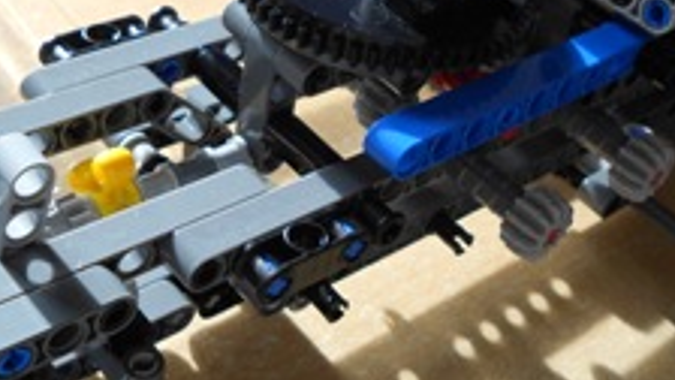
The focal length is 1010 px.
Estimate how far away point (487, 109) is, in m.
0.178
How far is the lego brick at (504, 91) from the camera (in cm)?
18.2
